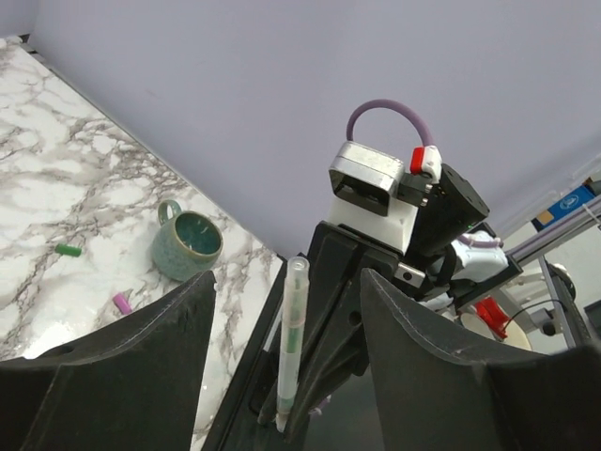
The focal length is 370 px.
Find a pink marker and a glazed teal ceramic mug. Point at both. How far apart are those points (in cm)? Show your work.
Pink marker: pixel (119, 300), depth ≈ 53.0 cm
Glazed teal ceramic mug: pixel (197, 256), depth ≈ 57.4 cm
Offset in the image plane ≈ 11.9 cm
Depth offset = 57.4 - 53.0 = 4.4 cm
Straight-line distance = sqrt(offset in the image plane^2 + depth offset^2) = sqrt(11.9^2 + 4.4^2) = 12.7 cm
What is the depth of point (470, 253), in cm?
44.3
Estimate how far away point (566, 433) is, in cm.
3.7
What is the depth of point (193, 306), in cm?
11.7
